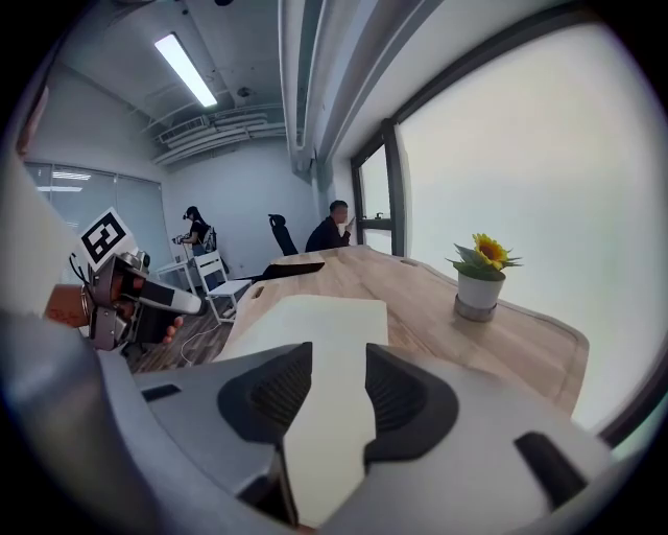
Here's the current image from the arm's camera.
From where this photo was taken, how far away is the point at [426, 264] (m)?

approx. 0.671 m

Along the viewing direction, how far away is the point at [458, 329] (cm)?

approx. 26.7 cm

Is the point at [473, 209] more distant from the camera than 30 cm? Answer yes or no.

yes

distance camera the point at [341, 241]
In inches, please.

approx. 65.9 in

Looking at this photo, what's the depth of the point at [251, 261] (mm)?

approx. 2843 mm

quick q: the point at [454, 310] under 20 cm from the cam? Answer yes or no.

no

